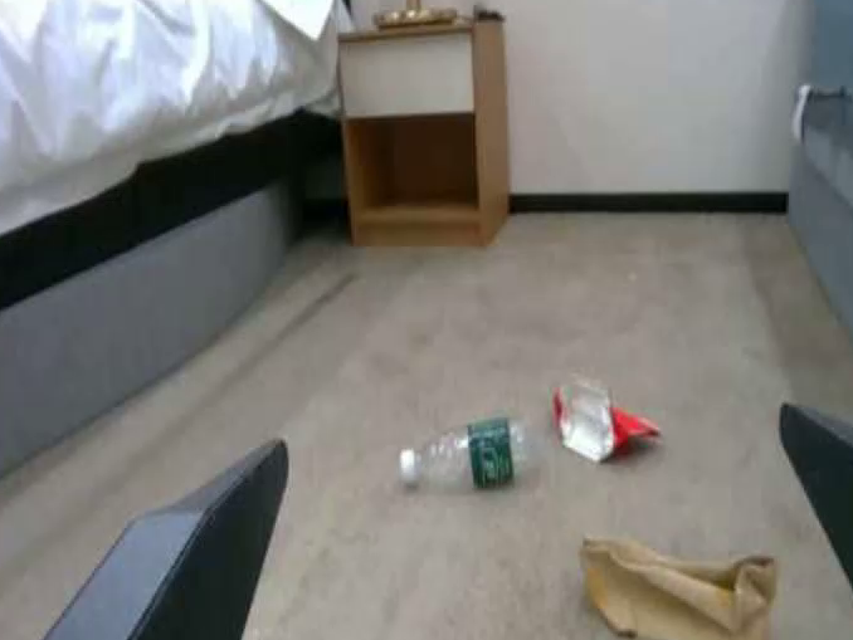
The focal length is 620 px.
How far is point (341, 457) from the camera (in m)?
0.901
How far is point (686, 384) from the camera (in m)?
1.014
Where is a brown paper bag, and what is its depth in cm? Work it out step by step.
Pixel: (707, 607)
Endpoints: (586, 590), (768, 611)
Span in the image = √((768 - 586)² + (611 - 590)²) = 183 px
True span ≈ 16.8 cm
Depth = focal length · true span / span in the image = 620 · 16.8 / 183 = 56.9 cm
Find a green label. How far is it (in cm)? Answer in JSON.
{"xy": [488, 435], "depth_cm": 80.2}
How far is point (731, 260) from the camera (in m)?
1.490
